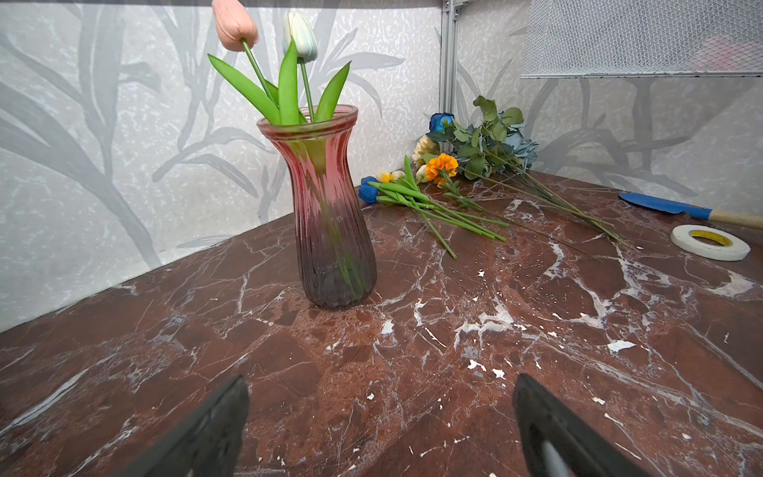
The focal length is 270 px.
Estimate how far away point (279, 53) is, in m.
0.519
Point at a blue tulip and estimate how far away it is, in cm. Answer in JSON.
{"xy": [438, 118], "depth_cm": 70.9}
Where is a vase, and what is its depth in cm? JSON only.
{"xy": [335, 249], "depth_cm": 31.2}
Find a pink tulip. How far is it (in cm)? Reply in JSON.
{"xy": [237, 27], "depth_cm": 24.1}
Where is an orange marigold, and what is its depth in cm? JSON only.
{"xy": [446, 163], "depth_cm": 61.0}
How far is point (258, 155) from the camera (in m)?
0.554
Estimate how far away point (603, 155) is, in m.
0.595
